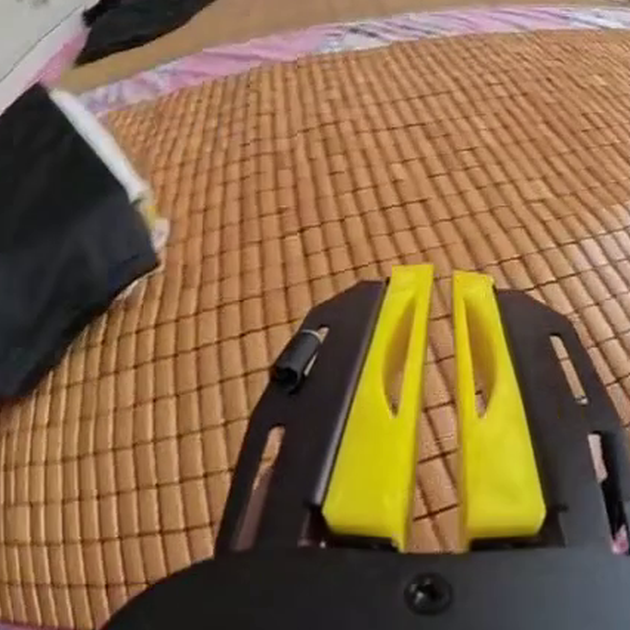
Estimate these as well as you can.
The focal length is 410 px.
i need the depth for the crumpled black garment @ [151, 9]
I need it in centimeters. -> 113 cm
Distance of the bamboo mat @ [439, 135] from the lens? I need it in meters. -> 0.53 m
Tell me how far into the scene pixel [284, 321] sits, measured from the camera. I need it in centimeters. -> 42 cm
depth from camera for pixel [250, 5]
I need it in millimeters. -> 1081 mm
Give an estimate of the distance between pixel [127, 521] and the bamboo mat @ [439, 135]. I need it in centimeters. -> 59 cm
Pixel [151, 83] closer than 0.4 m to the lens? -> Nope
